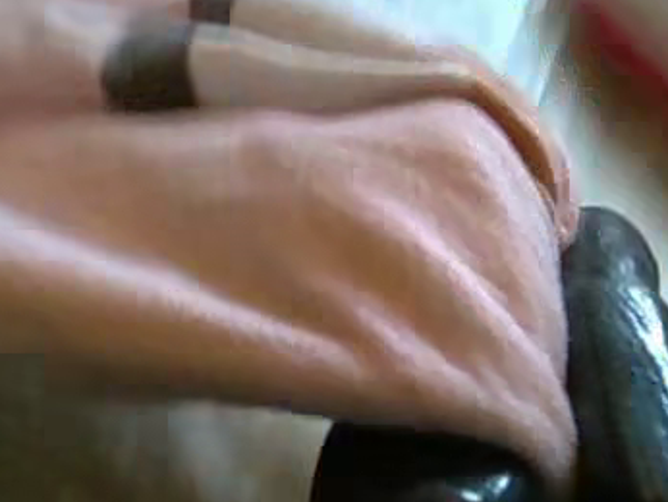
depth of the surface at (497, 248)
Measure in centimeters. It's about 6.2 cm away.
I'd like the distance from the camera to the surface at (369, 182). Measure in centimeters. Somewhere near 6.4 cm.
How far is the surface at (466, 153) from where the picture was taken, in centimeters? Roughly 6.6 cm from the viewpoint.
